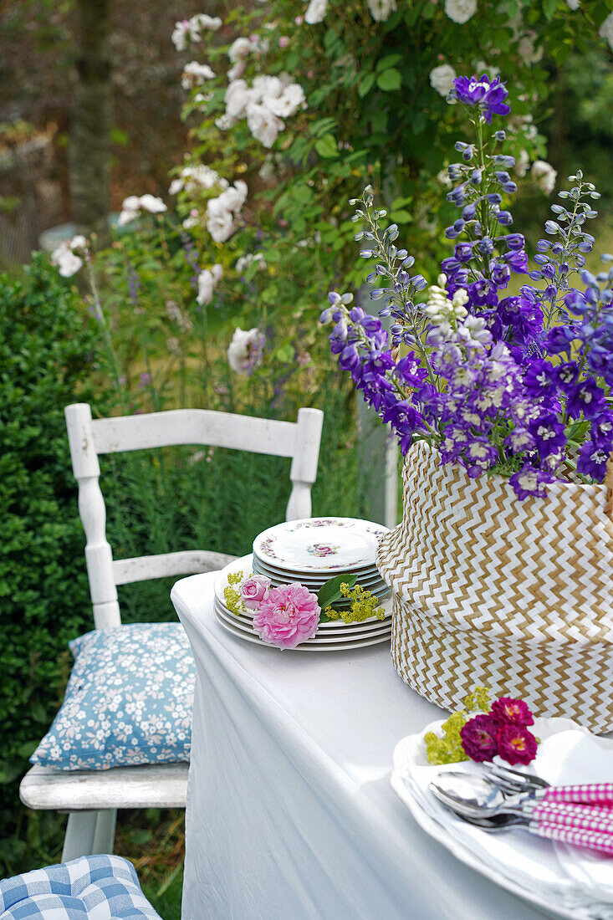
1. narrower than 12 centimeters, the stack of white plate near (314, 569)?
no
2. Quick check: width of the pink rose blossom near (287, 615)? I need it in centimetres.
8 centimeters
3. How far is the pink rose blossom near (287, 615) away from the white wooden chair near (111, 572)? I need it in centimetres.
78 centimeters
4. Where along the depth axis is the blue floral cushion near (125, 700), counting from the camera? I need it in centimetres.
174 centimeters
